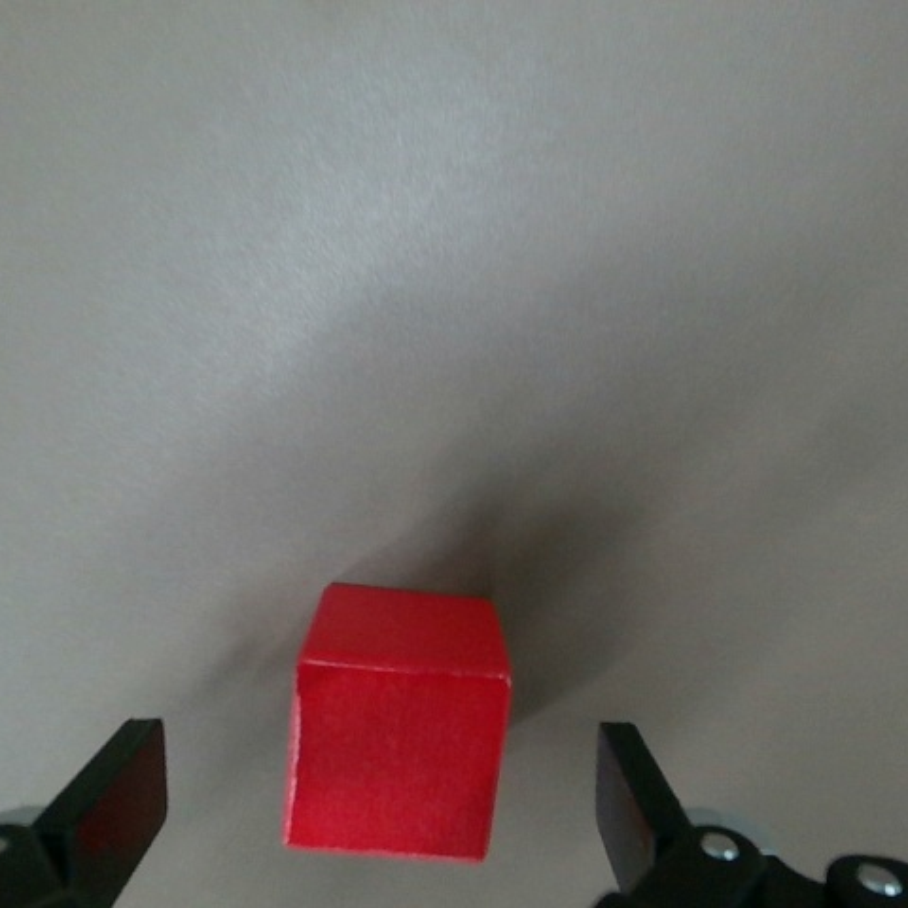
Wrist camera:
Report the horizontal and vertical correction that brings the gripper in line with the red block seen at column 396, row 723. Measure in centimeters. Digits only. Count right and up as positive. [0, 1]
